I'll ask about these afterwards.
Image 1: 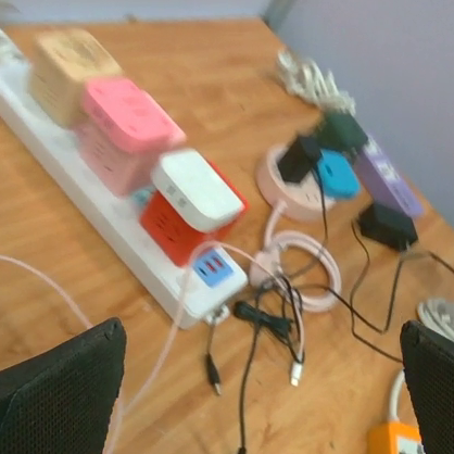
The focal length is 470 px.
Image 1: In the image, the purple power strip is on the right.
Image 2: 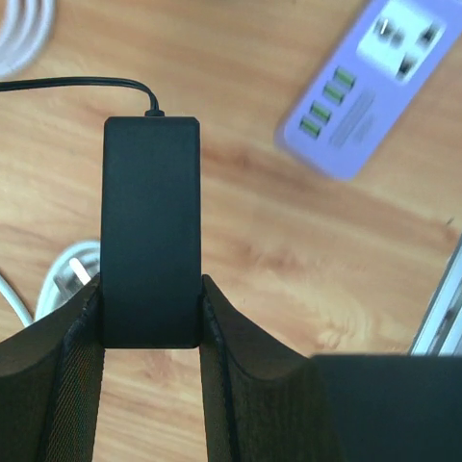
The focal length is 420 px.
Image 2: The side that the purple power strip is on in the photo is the right.
